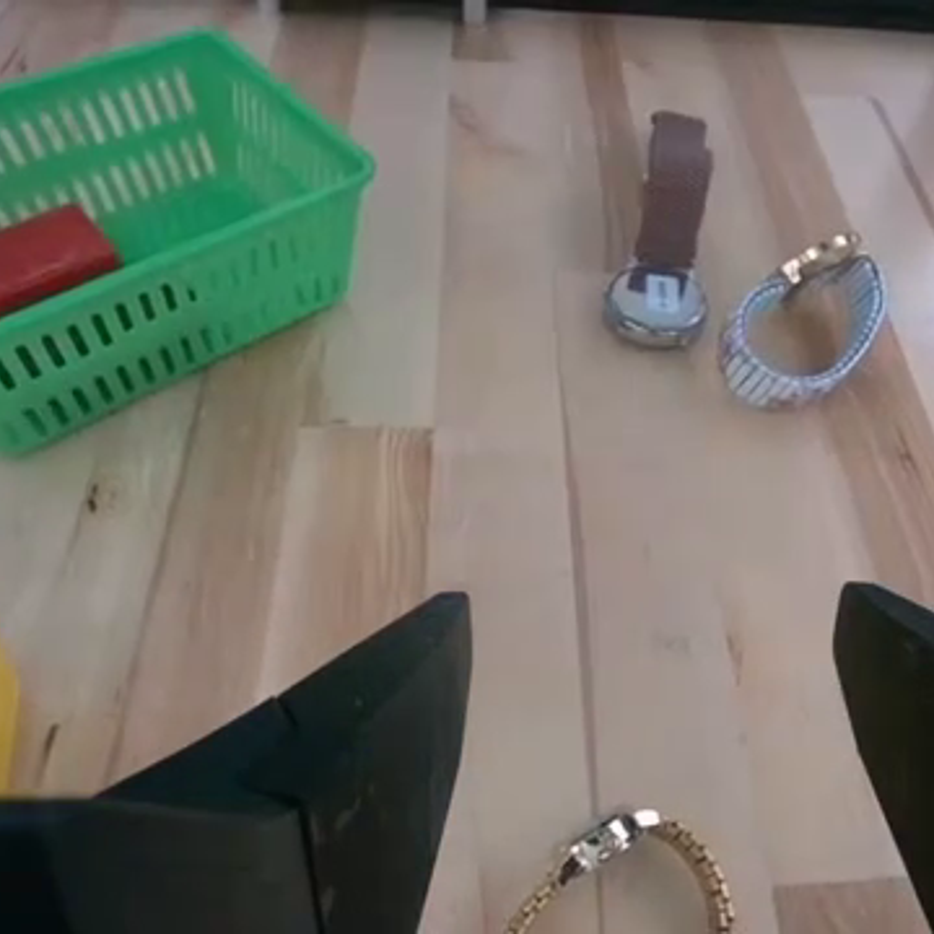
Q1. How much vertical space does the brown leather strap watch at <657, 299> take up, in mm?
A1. 40

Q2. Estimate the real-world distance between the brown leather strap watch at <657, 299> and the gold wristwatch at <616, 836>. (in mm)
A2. 193

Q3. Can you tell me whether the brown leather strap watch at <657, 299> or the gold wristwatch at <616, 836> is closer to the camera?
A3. gold wristwatch

